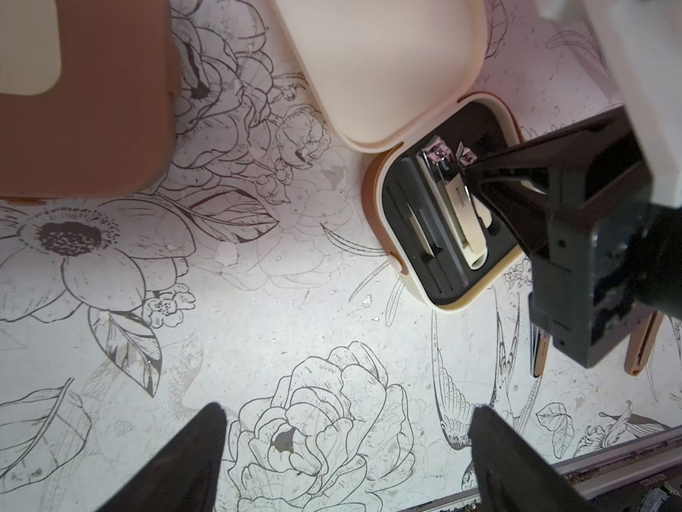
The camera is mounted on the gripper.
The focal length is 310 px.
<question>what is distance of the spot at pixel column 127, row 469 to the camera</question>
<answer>17.0 centimeters</answer>
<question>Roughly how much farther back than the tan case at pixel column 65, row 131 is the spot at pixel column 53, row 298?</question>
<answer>2.7 centimeters</answer>
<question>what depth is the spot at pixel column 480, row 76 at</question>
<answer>19.8 centimeters</answer>
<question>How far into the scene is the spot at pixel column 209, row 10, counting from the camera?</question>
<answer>14.8 centimeters</answer>
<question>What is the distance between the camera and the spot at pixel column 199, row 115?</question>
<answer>15.4 centimeters</answer>
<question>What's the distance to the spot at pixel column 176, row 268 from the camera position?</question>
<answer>16.1 centimeters</answer>
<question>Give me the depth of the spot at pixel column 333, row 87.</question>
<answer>16.8 centimeters</answer>
